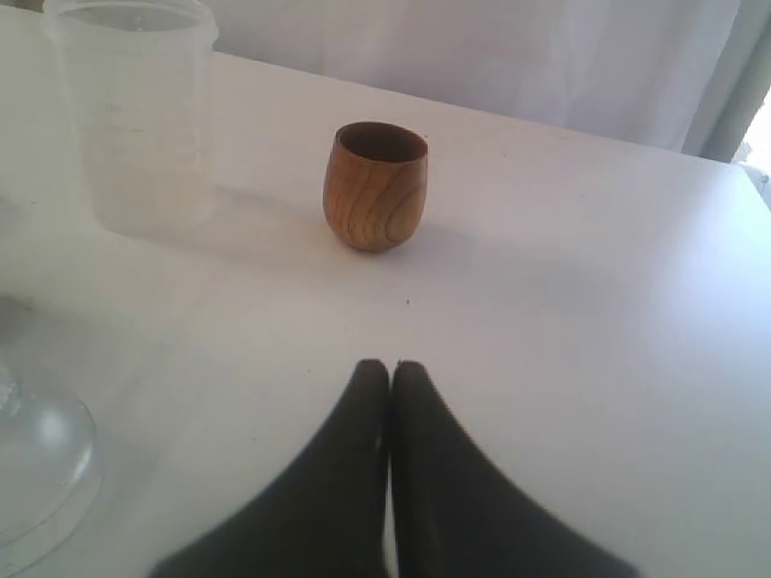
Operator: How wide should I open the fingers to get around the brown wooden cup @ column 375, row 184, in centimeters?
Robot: 7.2
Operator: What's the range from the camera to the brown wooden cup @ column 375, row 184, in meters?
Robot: 0.396
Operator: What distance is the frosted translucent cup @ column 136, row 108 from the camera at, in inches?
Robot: 14.4
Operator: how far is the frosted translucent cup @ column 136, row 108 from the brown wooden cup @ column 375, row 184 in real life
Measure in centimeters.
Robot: 15.4
